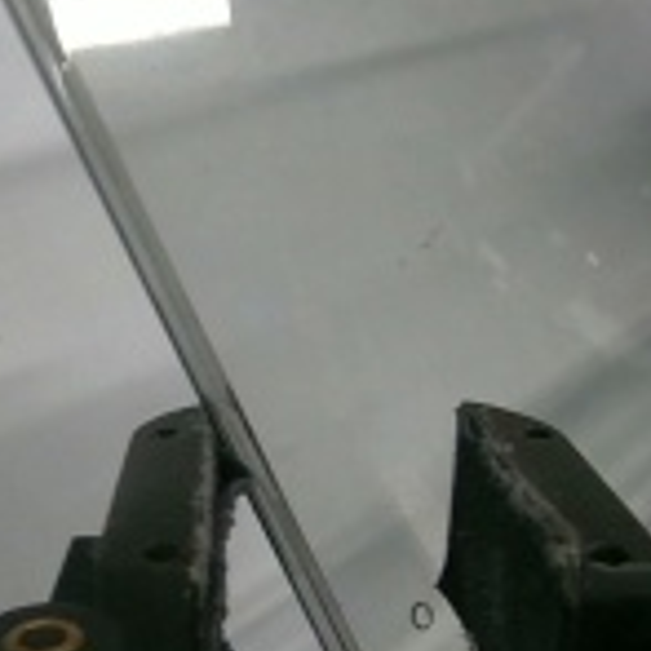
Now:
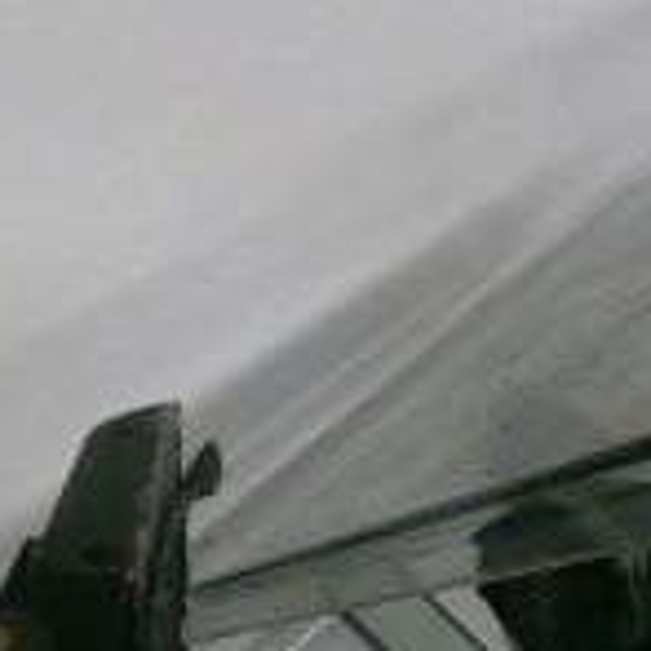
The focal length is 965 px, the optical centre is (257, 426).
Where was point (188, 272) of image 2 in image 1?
[437, 223]
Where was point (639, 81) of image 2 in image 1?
out of view
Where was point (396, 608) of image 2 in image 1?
out of view
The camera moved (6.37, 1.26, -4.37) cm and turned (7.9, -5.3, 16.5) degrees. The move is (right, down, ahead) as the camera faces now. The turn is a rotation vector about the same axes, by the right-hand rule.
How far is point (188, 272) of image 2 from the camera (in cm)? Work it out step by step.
Match in image 1: (437, 223)
Lens distortion: small
Corrected for the turn = (437, 223) rotated by (-7.9, 5.3, -16.5) degrees = (478, 300)
Disparity in x = 478 - 188 = 290 px
Pixels from centre = 478 - 257 = 221 px
Depth = (focal length * move right - pixels from centre * move ahead) / disparity = (965 * 6.37 - 221 * (-4.37)) / 290 = (6147.05 - (-965.77)) / 290 = 7112.82 / 290 = 24.5 cm
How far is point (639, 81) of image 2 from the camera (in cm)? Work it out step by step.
Match in image 1: out of view, so can't triangulate
Depth: about 36.6 cm
